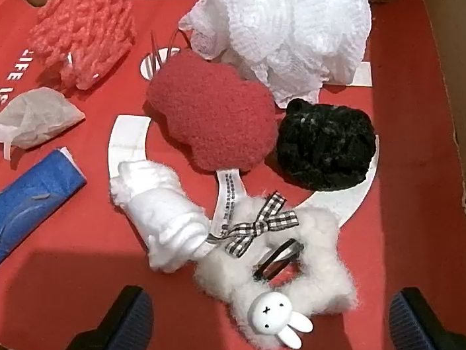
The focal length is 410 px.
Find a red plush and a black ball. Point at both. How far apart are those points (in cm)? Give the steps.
Red plush: pixel (218, 112), depth ~ 17.3 cm
Black ball: pixel (324, 149), depth ~ 16.7 cm
Difference across the image ~ 4.8 cm
Depth difference = 17.3 - 16.7 = 0.6 cm
Straight-line distance = sqrt(difference across the image**2 + depth difference**2) = sqrt(4.8**2 + 0.6**2) = 4.8 cm
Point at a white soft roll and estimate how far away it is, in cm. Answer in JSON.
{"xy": [170, 223], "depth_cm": 15.2}
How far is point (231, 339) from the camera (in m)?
0.150
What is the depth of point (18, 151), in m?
0.202
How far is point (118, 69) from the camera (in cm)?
22.9
